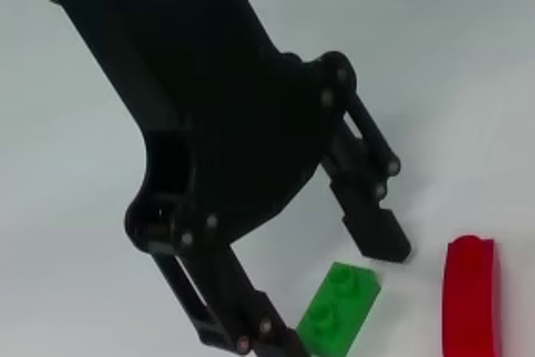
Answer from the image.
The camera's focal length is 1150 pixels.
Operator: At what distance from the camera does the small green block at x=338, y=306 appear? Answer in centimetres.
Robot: The small green block at x=338, y=306 sits about 38.0 centimetres away.
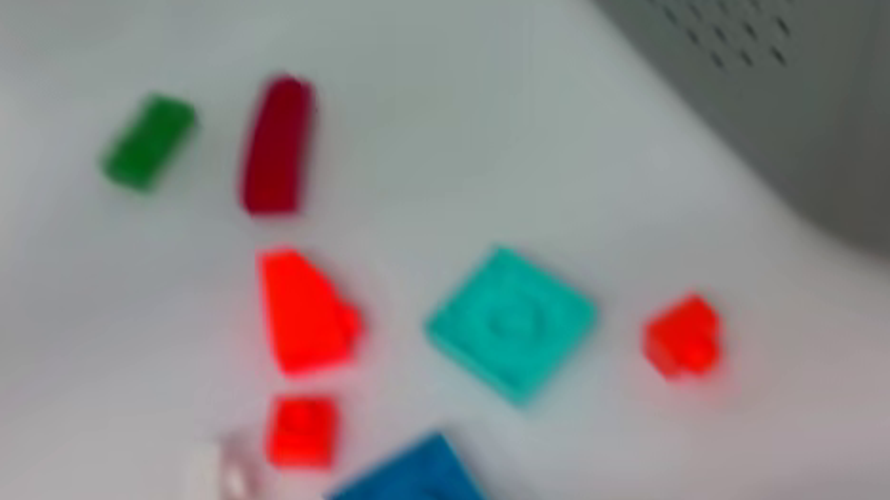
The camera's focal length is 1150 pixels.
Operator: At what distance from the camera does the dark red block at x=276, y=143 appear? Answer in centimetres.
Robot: The dark red block at x=276, y=143 sits about 34.4 centimetres away.
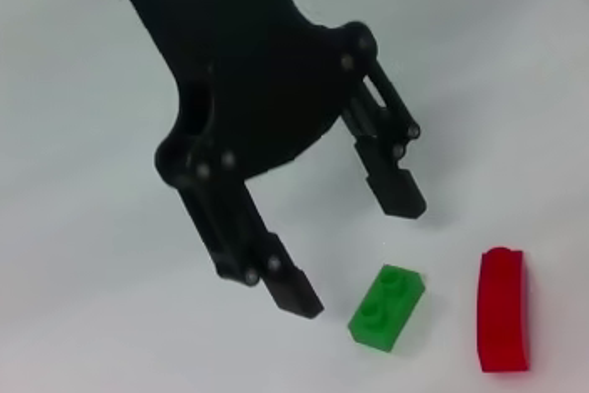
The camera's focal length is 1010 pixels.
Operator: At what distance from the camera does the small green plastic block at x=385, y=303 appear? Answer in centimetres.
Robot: The small green plastic block at x=385, y=303 sits about 38.1 centimetres away.
